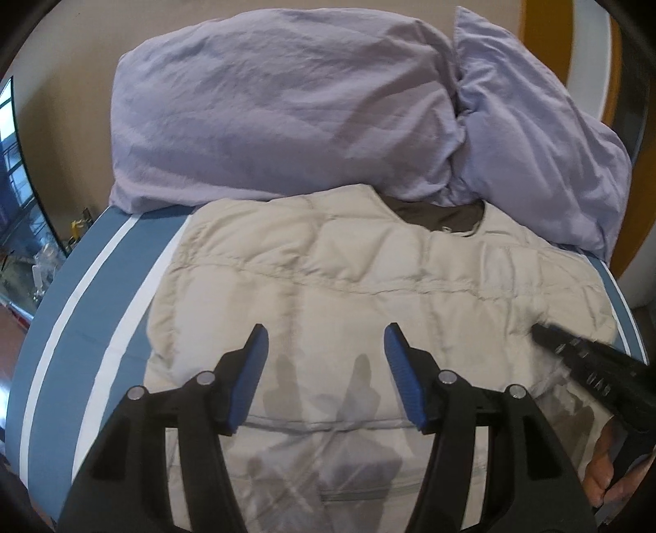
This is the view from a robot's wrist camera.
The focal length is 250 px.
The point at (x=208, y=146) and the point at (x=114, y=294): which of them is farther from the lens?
the point at (x=208, y=146)

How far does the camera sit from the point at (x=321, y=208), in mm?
309 millimetres

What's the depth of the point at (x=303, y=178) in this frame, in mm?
328 millimetres

